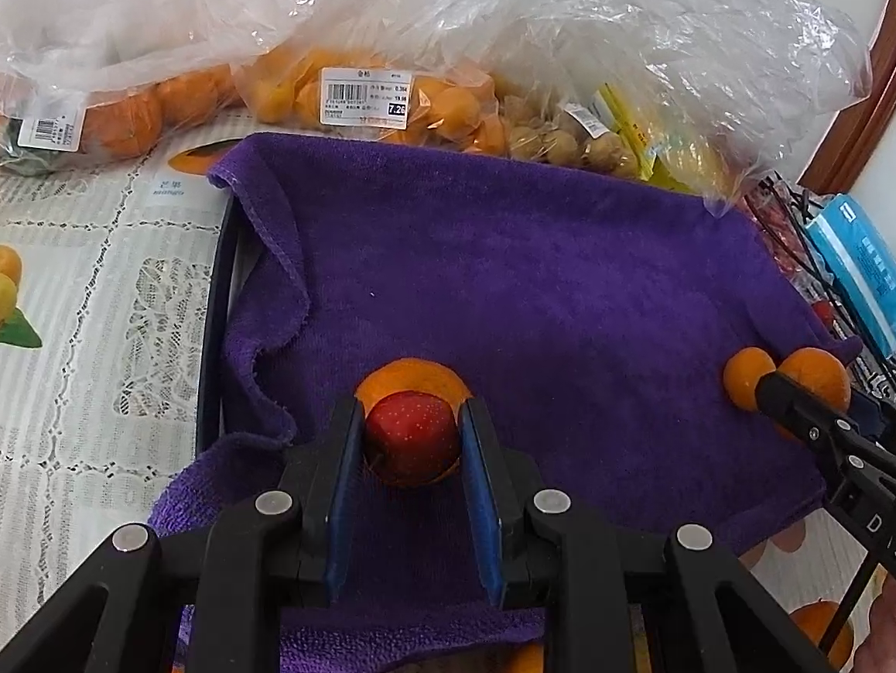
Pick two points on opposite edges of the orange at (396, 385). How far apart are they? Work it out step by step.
True span ≈ 3.4 cm
Edges: (356, 388), (464, 381)
Span in pixels = √((464 − 356)² + (388 − 381)²) = 108 px
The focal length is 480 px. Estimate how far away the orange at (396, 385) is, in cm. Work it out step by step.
Distance = focal length × true span / span in pixels = 480 × 3.4 / 108 = 15.1 cm
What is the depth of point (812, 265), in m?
0.30
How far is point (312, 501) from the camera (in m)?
0.08
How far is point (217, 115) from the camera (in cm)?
27.8
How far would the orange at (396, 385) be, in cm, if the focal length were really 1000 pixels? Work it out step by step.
Distance = focal length × true span / span in pixels = 1000 × 3.4 / 108 = 31.5 cm
